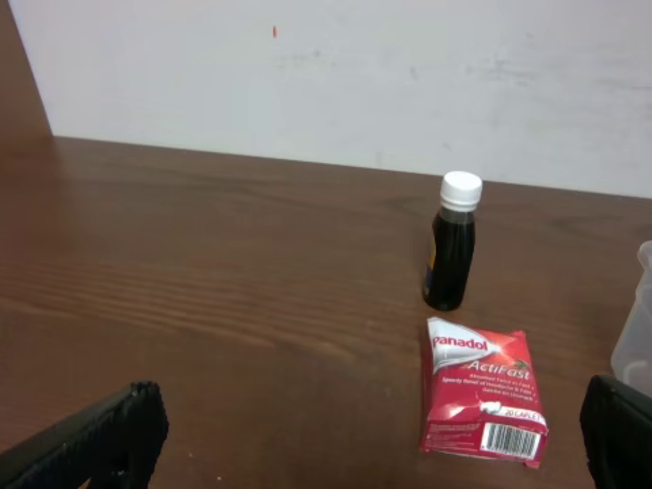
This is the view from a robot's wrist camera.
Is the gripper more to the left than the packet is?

Yes.

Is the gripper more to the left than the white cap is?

Yes.

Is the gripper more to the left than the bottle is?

Yes.

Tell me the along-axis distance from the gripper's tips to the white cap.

About 23.6 centimetres.

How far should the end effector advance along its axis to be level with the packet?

About 11.6 centimetres.

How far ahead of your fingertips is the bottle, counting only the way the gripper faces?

About 23.3 centimetres.

